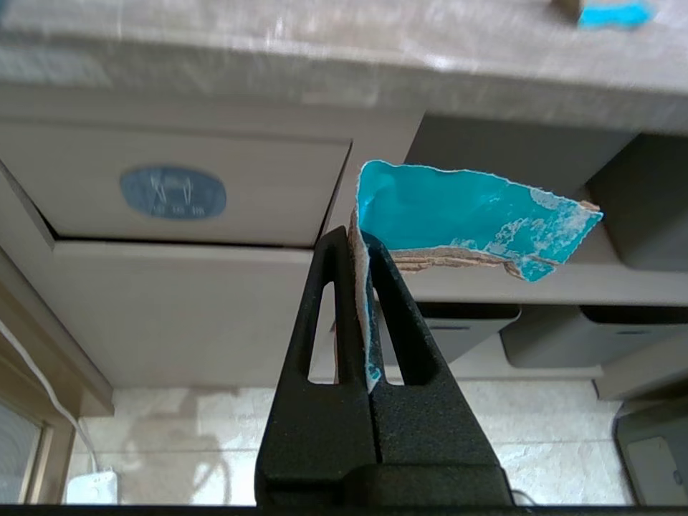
From the camera, how far is the torn turquoise cardboard scrap at pixel <466, 216>?
(A) 1.4 centimeters
(B) 2.9 centimeters
(C) 6.0 centimeters
(D) 12.2 centimeters
(D)
How far is the torn turquoise cardboard scrap at pixel <466, 216> to pixel <226, 355>?
(A) 143.1 centimeters
(B) 78.4 centimeters
(C) 261.4 centimeters
(D) 477.4 centimeters
(B)
how far away is pixel <232, 301> from the camera in this shot
(A) 25.0 centimeters
(B) 40.6 centimeters
(C) 106.9 centimeters
(D) 65.9 centimeters
(D)
Tell me how far into the scene pixel <608, 446> sits, measured from the camera.
(A) 25.4 centimeters
(B) 111.6 centimeters
(C) 12.1 centimeters
(D) 53.2 centimeters
(B)
Pixel <395, 106> and pixel <58, 335>: distance?
(A) 29.9 centimeters
(B) 64.0 centimeters
(B)
